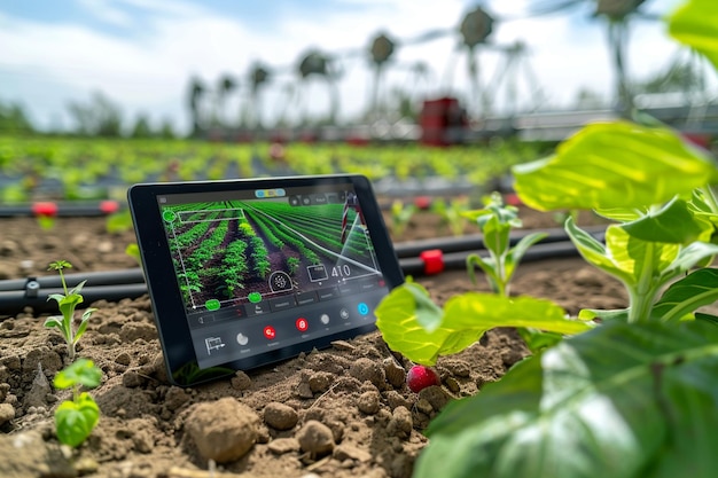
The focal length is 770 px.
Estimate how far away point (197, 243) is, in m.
0.755
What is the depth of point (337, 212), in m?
0.875
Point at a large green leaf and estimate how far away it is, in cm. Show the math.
Pixel: (462, 321)
Opposite edges: (377, 326), (591, 326)
Size in the image = 591 - 377 = 214 px
True size ≈ 15.9 cm
Depth = focal length · true size / size in the image = 770 · 15.9 / 214 = 57.2 cm
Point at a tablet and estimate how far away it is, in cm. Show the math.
Pixel: (260, 267)
Opposite edges: (148, 283), (391, 249)
Size in the image = √((391 - 148)² + (283 - 249)²) = 245 px
True size ≈ 25.1 cm
Depth = focal length · true size / size in the image = 770 · 25.1 / 245 = 78.9 cm
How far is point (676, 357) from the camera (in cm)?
50.4
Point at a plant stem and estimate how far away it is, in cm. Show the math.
Pixel: (642, 290)
Opposite edges: (637, 321), (652, 243)
Size in the image = √((652 - 637)² + (321 - 243)²) = 79 px
True size ≈ 6.4 cm
Depth = focal length · true size / size in the image = 770 · 6.4 / 79 = 62.4 cm
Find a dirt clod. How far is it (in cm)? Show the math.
Pixel: (223, 429)
Opposite edges: (187, 426), (256, 431)
Size in the image = √((256 - 187)² + (431 - 426)²) = 69 px
True size ≈ 5.5 cm
Depth = focal length · true size / size in the image = 770 · 5.5 / 69 = 61.4 cm
